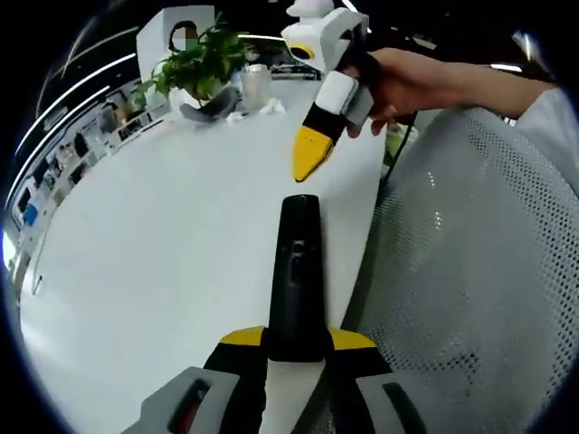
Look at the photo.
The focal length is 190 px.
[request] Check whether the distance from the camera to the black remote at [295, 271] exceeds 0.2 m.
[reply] no
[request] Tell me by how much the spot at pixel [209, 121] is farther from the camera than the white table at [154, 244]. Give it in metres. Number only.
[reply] 0.228
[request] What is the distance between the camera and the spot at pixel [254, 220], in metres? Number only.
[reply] 0.187
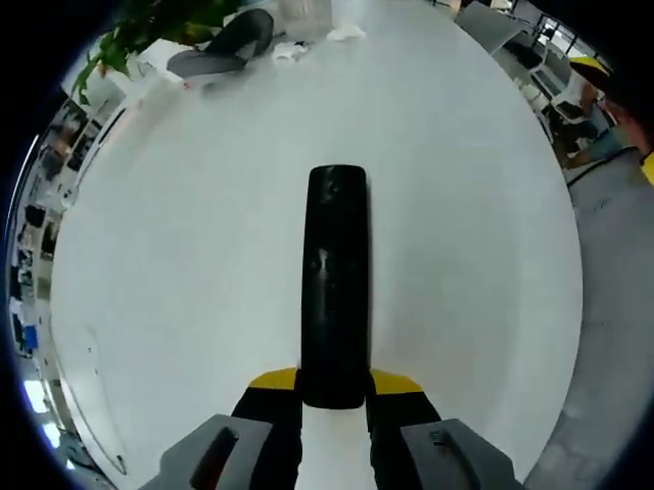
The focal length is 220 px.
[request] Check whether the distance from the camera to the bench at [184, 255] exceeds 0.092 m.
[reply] yes
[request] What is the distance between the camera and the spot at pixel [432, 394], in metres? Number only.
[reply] 0.114
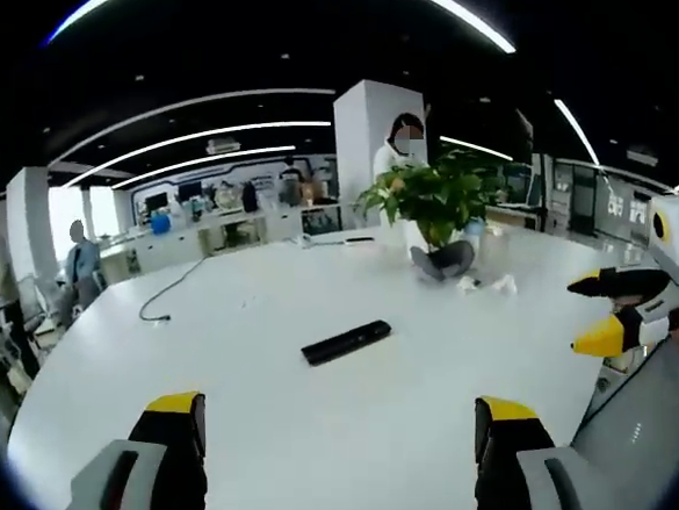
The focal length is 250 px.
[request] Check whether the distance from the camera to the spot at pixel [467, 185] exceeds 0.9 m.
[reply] no
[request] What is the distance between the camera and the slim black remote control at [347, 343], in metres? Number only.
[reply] 0.357
